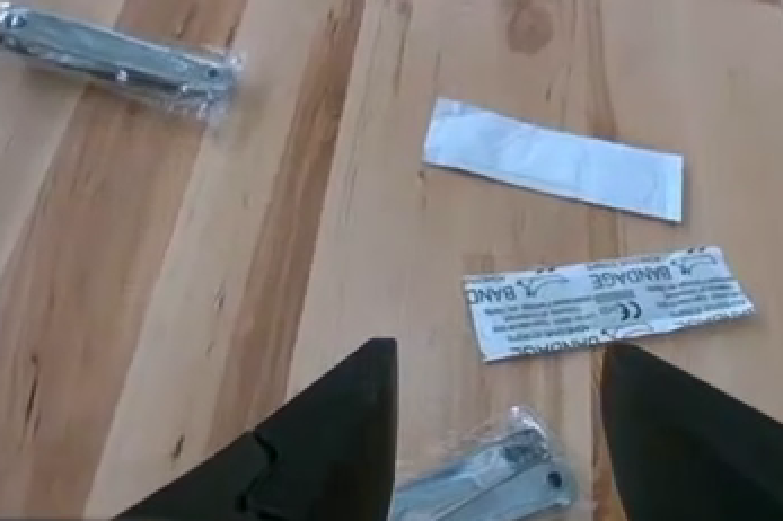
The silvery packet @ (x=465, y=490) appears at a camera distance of 19.3 cm.
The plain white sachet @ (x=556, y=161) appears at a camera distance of 25.6 cm.
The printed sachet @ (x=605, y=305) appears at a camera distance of 22.9 cm.
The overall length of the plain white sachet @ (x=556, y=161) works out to 9.2 cm.
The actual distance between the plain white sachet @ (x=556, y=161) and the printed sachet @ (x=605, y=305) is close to 5.7 cm.
